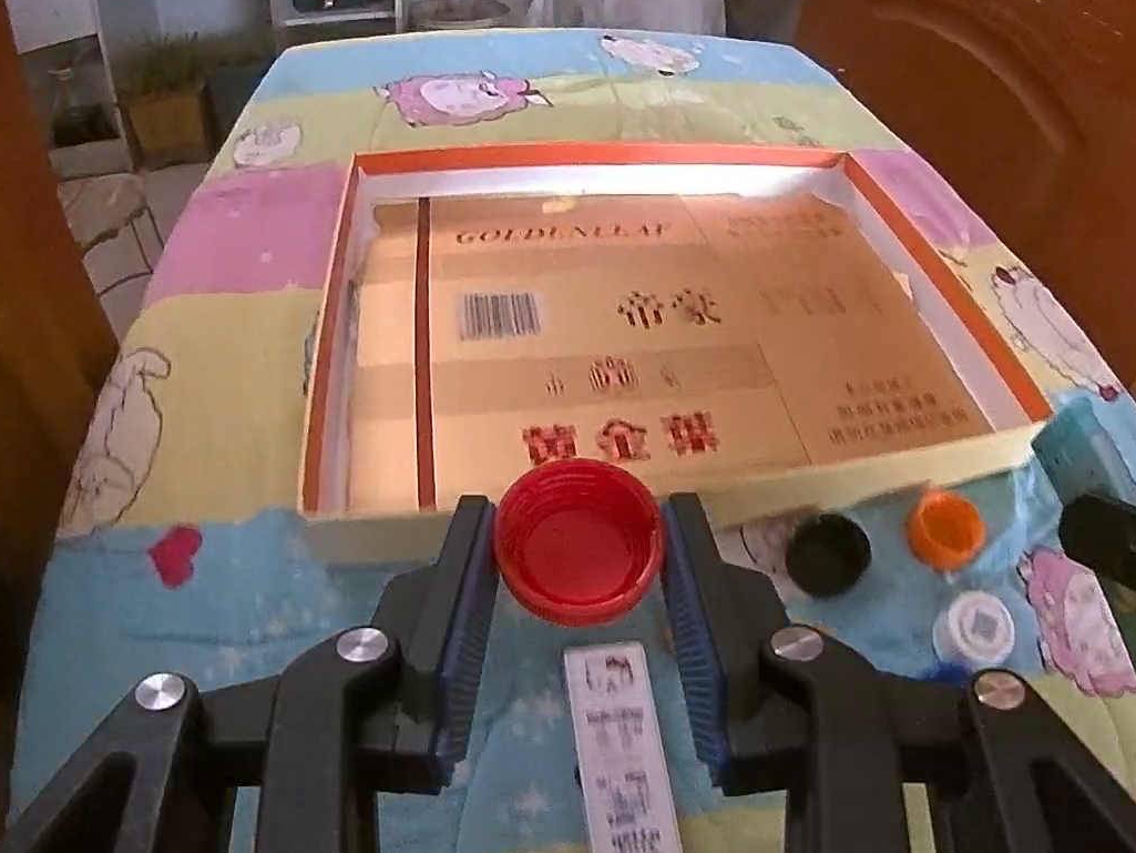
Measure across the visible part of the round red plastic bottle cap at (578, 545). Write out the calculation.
Actual size ≈ 3.0 cm
Opposite edges: (578, 459), (578, 626)
Size in pixels = 626 − 459 = 167 px
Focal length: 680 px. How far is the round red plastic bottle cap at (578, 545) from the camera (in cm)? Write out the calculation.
Depth = focal length × actual size / size in pixels = 680 × 3.0 / 167 = 12.2 cm
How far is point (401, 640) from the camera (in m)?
0.08
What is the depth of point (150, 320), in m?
0.29
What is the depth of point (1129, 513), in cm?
12.2
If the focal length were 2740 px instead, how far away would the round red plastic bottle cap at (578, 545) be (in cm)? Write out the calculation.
Depth = focal length × actual size / size in pixels = 2740 × 3.0 / 167 = 49.2 cm
